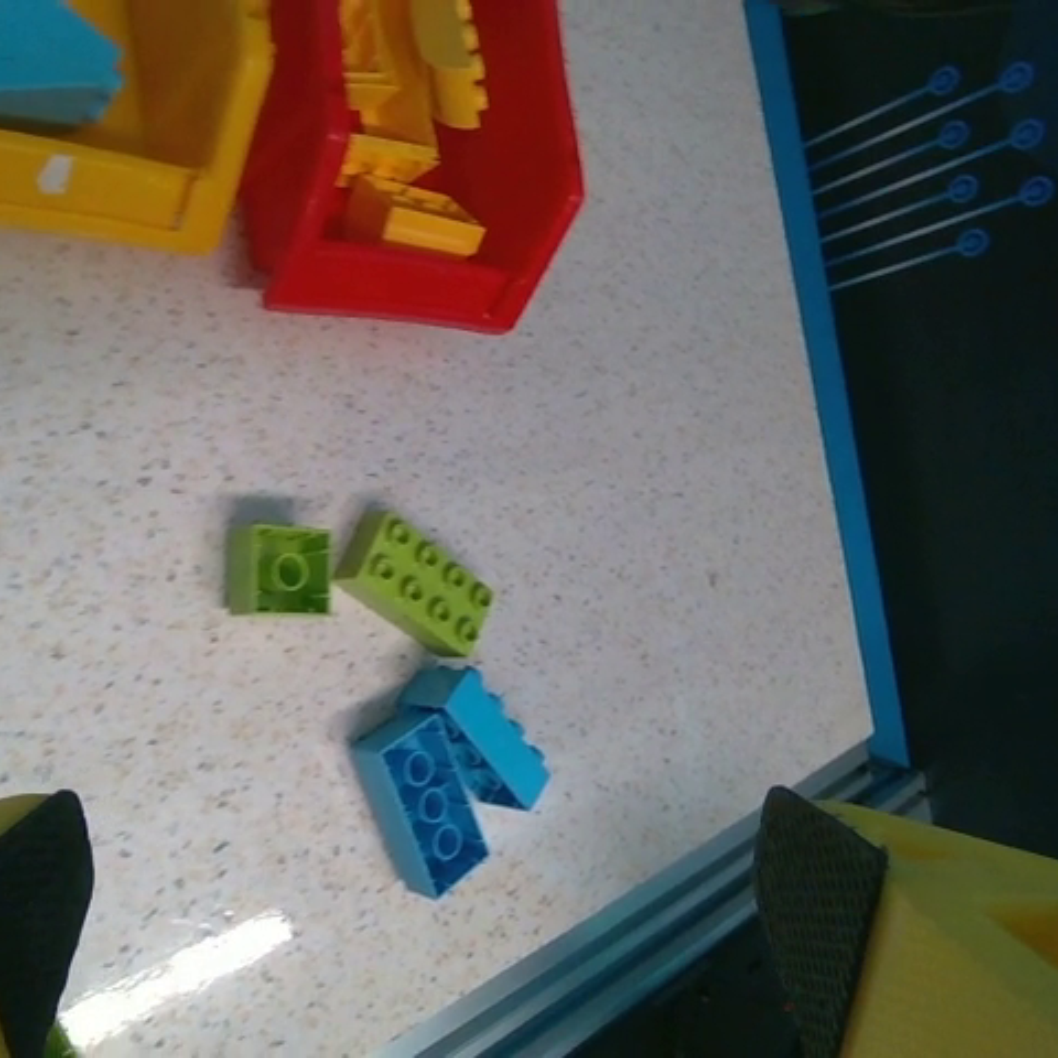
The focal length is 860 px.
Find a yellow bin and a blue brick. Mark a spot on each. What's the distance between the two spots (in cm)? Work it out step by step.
Yellow bin: pixel (144, 177), depth ≈ 26.4 cm
Blue brick: pixel (404, 761), depth ≈ 32.5 cm
Gap in the image plane ≈ 21.2 cm
Depth gap = 32.5 − 26.4 = 6.1 cm
Distance = √(gap in the image plane² + depth gap²) = √(21.2² + 6.1²) = 22.1 cm
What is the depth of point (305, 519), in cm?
33.6
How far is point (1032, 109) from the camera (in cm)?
53.4
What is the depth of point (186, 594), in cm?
30.3
